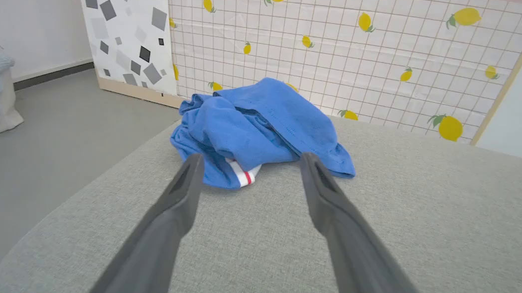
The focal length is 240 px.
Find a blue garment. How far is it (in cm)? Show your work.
Location: (253, 125)
Opposite edges: (171, 140), (332, 125)
Size in pixels = √((332 - 171)² + (140 - 125)²) = 162 px
Actual size ≈ 20.6 cm
Distance from the camera = focal length · actual size / size in pixels = 240 · 20.6 / 162 = 30.5 cm
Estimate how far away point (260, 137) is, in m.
0.283
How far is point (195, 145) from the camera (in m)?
0.296
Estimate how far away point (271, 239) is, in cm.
22.9
